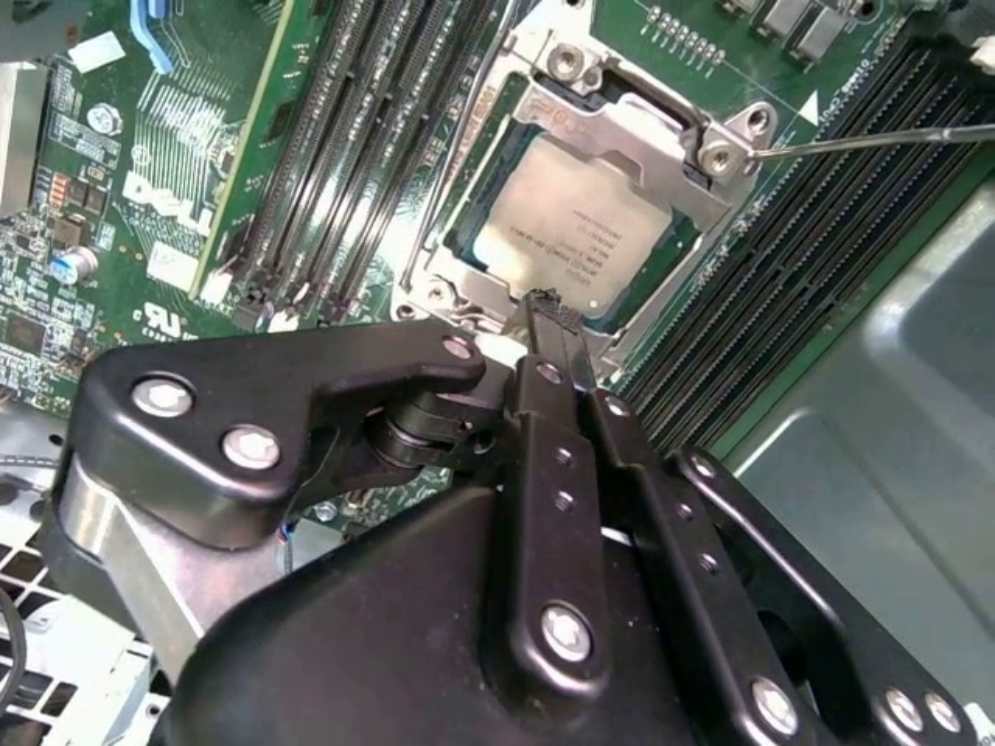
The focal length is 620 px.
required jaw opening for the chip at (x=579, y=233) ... 4 cm
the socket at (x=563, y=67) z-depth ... 15 cm
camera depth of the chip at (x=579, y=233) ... 16 cm
